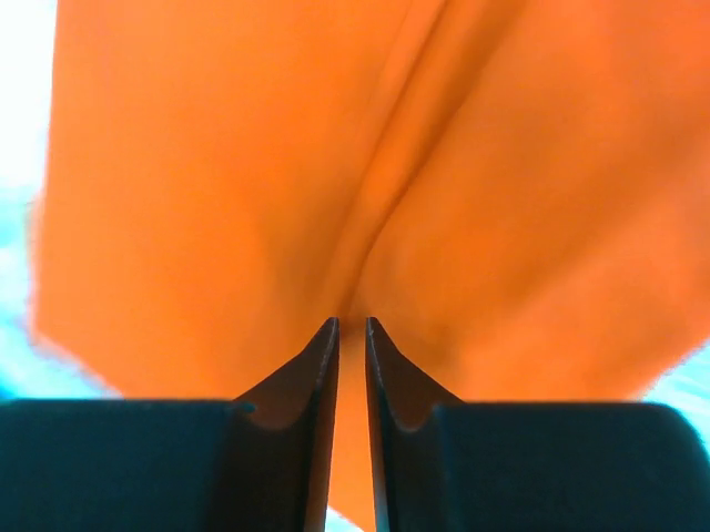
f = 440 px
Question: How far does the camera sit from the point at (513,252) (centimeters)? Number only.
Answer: 13.4

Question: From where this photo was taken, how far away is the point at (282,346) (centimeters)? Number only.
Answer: 17.3

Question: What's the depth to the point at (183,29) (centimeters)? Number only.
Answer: 13.1

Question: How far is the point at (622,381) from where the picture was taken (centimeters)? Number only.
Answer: 14.2

